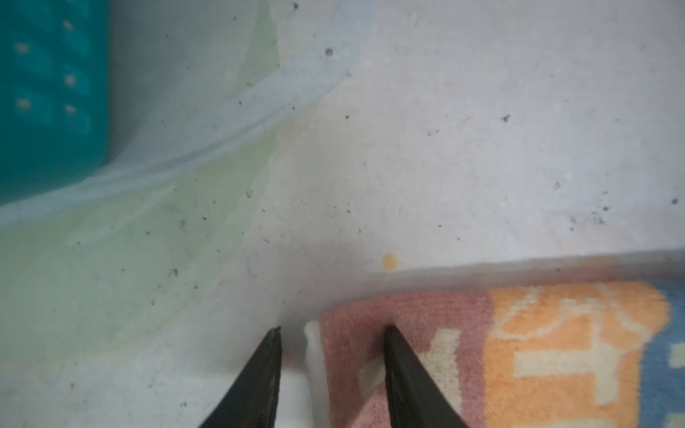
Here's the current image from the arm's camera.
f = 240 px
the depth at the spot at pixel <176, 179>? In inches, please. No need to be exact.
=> 4
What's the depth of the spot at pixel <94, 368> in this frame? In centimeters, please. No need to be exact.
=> 10
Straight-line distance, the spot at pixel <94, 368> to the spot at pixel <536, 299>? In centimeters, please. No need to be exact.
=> 18
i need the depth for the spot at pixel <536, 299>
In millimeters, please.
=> 92
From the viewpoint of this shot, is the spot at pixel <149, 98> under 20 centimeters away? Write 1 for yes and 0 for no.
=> 1
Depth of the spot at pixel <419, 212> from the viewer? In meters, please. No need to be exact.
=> 0.10
